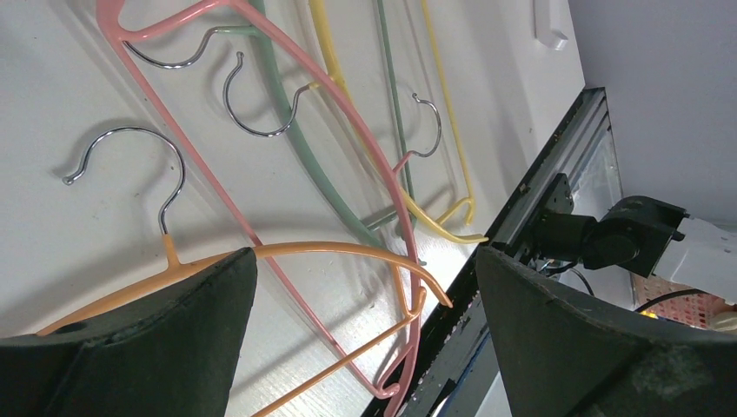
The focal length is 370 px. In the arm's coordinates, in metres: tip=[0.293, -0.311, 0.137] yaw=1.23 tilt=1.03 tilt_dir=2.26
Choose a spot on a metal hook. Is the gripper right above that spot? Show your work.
Metal hook: pixel (68, 180)
Where the gripper would land: (247, 229)
Error right in the picture ≈ -0.090 m
Error up in the picture ≈ 0.032 m
Picture right, in the arm's axes = (cos(yaw), sin(yaw)) = (cos(1.23), sin(1.23)) = (0.334, 0.942)
Picture up, in the arm's axes = (-sin(yaw), cos(yaw)) = (-0.942, 0.334)
Move = error right · picture right + error up · picture up = -0.090 · (0.334, 0.942) + 0.032 · (-0.942, 0.334) = (-0.060, -0.074) m
Goal = tip + move = (0.293, -0.311) + (-0.060, -0.074) = (0.233, -0.385) m
Length of the move = √((-0.060)² + (-0.074)²) = 0.095 m
Lined up (within 0.02 m)? 0.095 ≥ 0.02, so no
